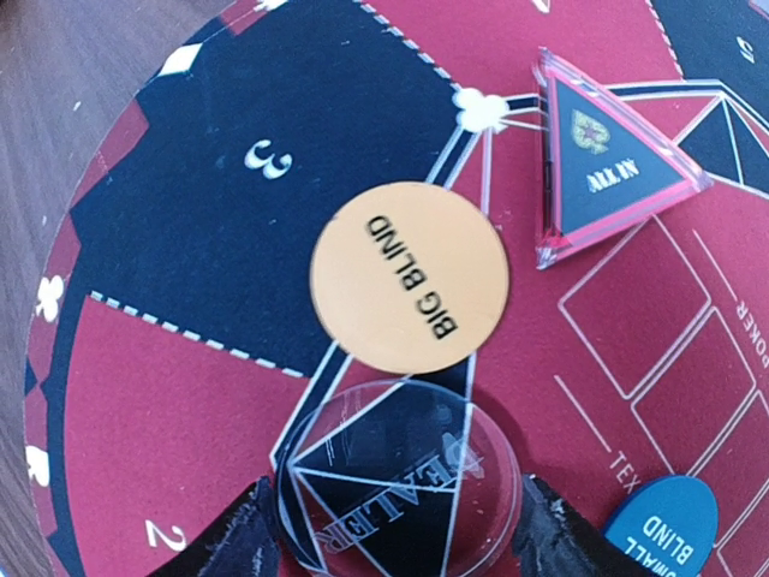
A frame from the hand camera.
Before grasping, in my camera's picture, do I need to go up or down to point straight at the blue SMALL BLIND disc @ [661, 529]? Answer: Down, as the camera sees it.
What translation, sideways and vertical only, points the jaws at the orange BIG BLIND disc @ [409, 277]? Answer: Correction is 0.3 centimetres right and 4.9 centimetres up.
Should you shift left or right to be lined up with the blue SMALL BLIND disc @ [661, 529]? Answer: right
